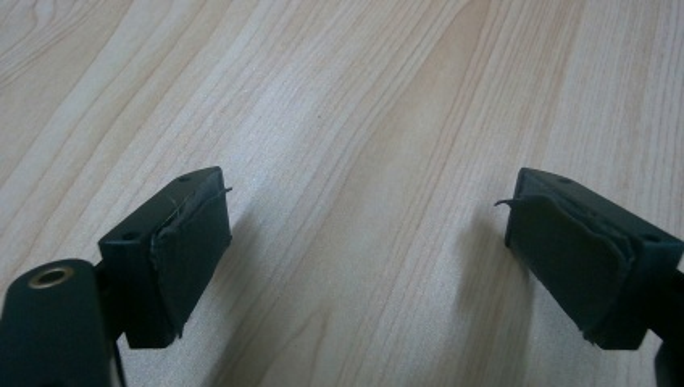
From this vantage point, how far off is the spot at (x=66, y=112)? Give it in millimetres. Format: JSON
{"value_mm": 120}
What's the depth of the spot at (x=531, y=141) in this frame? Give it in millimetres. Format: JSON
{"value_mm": 115}
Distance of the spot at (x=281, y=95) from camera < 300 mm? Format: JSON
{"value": true}
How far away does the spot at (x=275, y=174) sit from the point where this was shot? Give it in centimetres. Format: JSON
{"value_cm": 11.0}
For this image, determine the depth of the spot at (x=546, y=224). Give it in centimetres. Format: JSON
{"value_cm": 7.8}
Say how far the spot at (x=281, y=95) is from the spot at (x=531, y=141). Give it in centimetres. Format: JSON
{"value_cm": 8.6}
